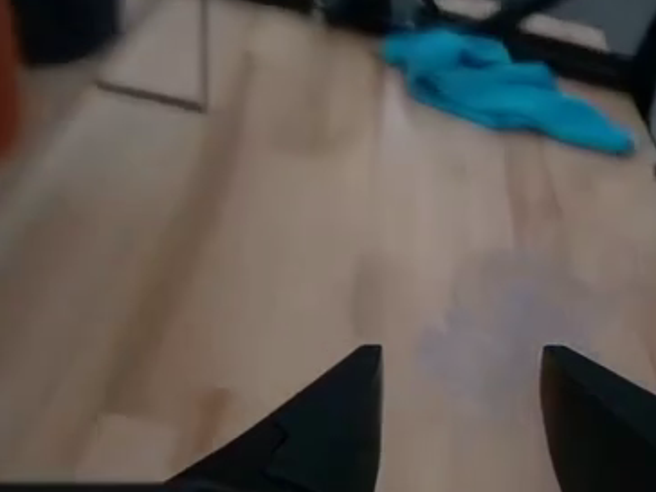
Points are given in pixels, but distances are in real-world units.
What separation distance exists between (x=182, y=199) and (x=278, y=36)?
0.294 metres

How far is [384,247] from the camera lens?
0.471 meters

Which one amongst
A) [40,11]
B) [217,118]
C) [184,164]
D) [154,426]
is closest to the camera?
[40,11]

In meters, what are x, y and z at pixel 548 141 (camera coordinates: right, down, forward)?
(0.246, -0.117, 0.629)

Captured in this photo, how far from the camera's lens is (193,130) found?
53.7 centimetres

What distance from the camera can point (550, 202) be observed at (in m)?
0.548

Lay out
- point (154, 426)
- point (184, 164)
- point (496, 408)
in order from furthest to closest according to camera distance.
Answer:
point (184, 164)
point (496, 408)
point (154, 426)

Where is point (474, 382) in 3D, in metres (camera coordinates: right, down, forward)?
(0.101, 0.094, 0.388)

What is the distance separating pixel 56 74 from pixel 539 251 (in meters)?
0.377

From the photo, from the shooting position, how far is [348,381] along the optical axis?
8.6 centimetres

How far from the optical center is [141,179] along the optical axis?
48.3 cm

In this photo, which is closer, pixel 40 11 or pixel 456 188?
pixel 40 11

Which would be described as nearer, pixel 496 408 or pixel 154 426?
pixel 154 426

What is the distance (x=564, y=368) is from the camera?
0.087 meters

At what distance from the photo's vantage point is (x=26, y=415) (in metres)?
0.337

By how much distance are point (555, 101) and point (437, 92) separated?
0.143 m

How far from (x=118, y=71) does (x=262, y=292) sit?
0.290 metres

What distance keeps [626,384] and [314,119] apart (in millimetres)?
524

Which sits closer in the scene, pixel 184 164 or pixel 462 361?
pixel 462 361

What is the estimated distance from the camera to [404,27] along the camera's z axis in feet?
2.365

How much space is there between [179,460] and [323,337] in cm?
11.9

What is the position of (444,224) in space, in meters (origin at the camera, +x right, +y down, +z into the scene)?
(0.102, -0.019, 0.502)

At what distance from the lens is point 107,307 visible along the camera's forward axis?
1.291 feet
